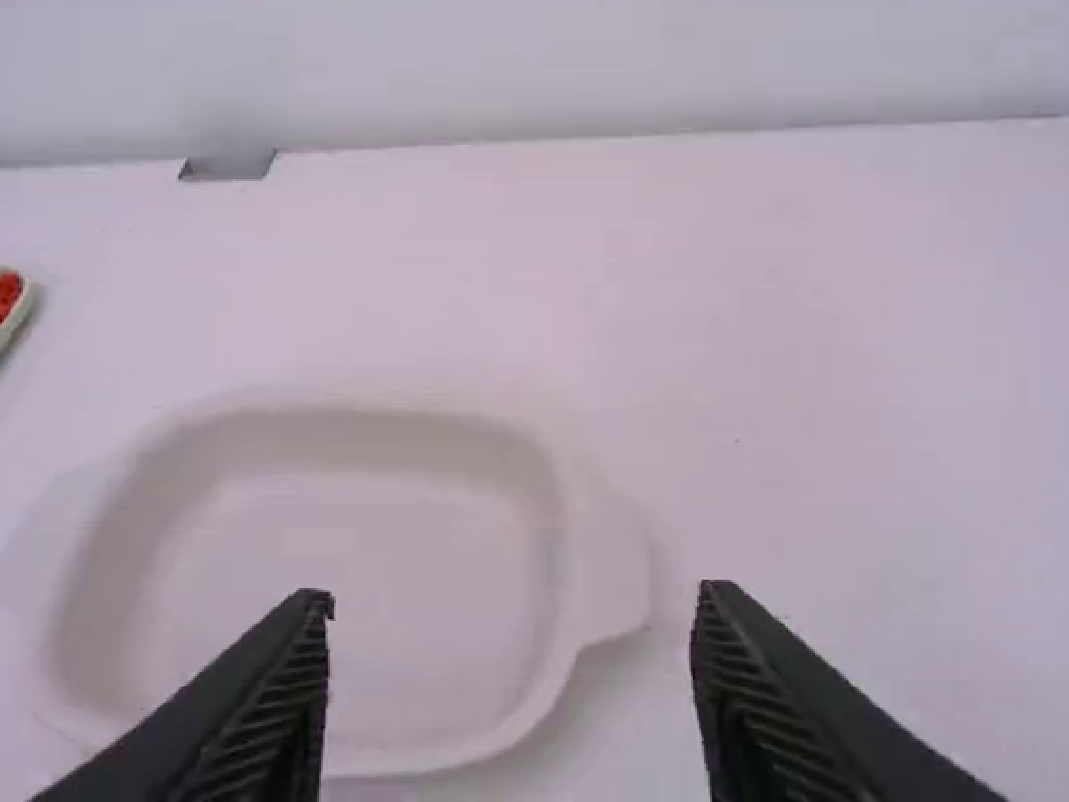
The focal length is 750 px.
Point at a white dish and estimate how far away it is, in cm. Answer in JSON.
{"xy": [474, 558], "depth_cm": 30.4}
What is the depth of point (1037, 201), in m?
0.45
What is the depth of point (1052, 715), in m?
0.25
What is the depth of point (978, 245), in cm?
42.0
